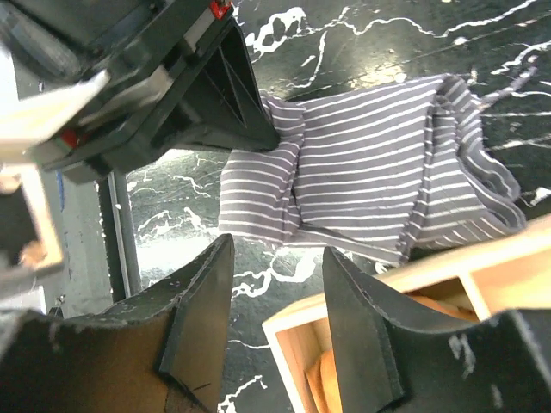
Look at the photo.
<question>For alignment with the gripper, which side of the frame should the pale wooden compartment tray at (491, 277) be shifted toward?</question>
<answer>Left</answer>
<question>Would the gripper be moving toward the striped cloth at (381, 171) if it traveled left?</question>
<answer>No</answer>
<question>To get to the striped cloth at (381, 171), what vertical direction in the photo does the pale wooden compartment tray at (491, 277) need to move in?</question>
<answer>Up</answer>
